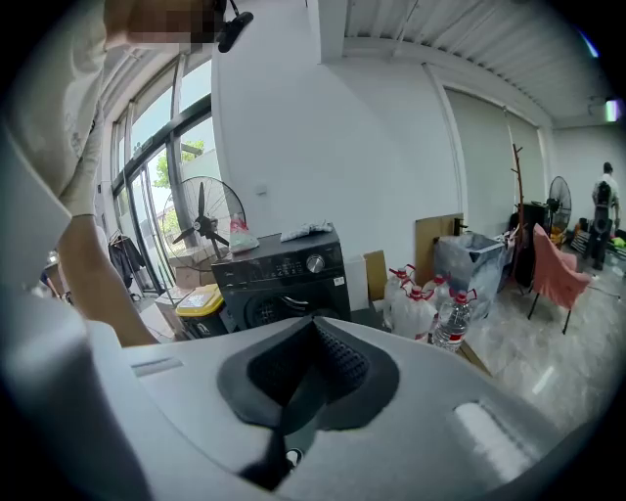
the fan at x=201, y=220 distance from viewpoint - 95.5 centimetres
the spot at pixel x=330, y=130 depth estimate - 101.2 centimetres
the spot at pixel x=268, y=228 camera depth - 129.2 centimetres
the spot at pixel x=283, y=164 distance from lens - 112.1 centimetres
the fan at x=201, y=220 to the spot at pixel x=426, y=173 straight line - 190.5 centimetres
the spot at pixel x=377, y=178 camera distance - 110.4 centimetres
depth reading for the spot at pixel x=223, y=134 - 104.4 centimetres
